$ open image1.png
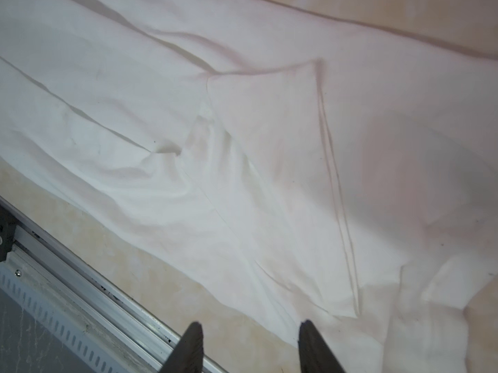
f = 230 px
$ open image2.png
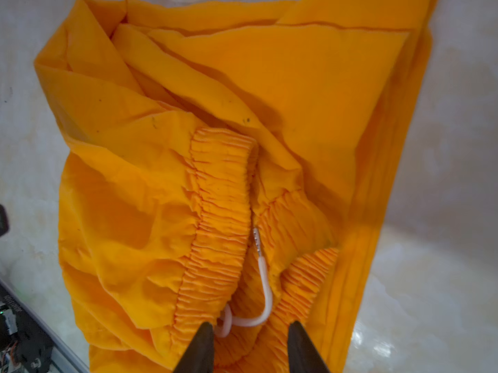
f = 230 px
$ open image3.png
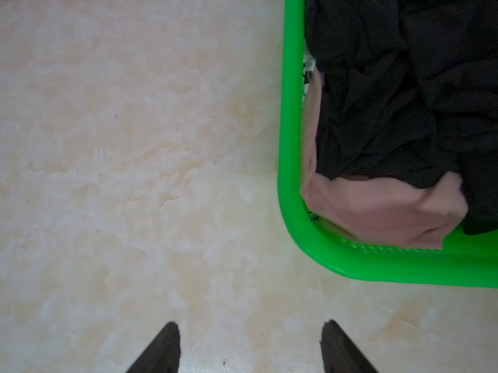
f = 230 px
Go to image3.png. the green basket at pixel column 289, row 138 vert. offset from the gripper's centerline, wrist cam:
Up: 48 millimeters
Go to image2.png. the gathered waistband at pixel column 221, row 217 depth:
147 millimeters
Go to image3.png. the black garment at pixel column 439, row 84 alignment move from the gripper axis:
Right: 139 millimeters; up: 83 millimeters
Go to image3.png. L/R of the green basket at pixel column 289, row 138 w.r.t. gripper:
Right
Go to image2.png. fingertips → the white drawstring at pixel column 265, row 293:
52 millimeters
